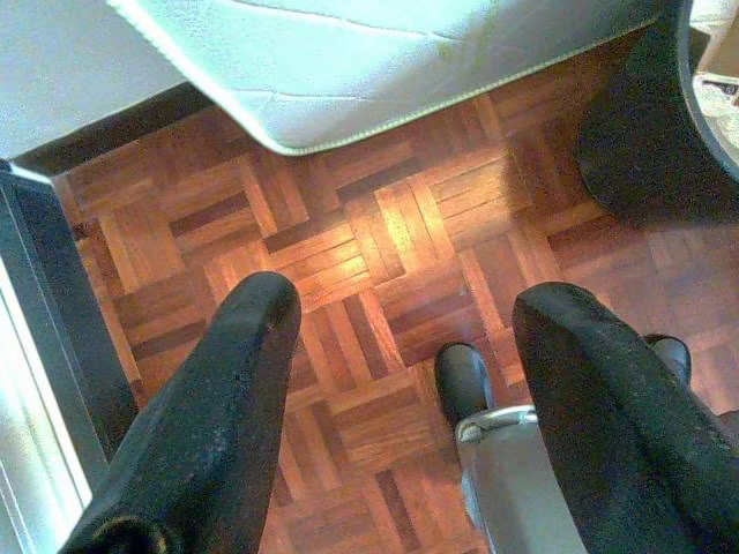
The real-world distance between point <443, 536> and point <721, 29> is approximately 685 mm.
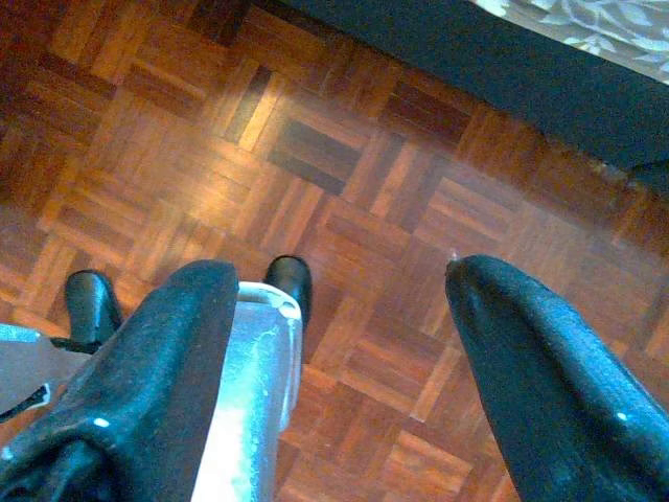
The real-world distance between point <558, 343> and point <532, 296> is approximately 11 mm.
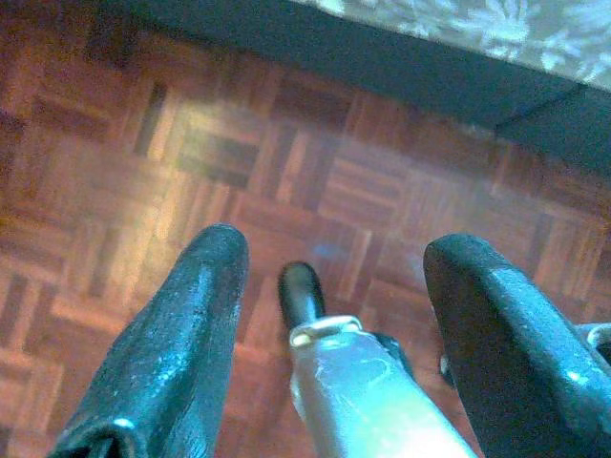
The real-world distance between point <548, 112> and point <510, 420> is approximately 593 mm.
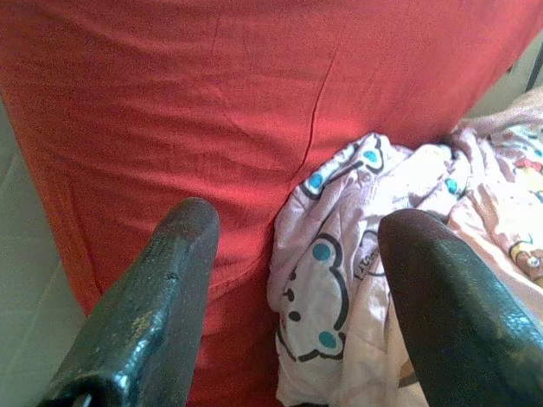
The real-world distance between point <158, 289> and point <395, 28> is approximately 431 mm.
